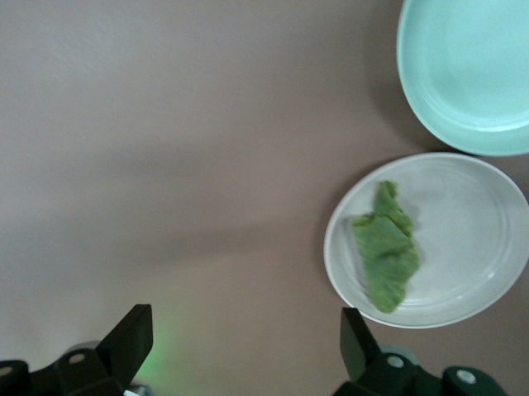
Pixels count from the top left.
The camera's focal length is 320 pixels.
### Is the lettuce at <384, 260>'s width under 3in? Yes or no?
yes

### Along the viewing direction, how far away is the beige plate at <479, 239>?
32.8cm or so.

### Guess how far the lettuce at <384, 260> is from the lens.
32.9cm.

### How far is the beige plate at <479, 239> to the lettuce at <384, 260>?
It's about 10.1cm.

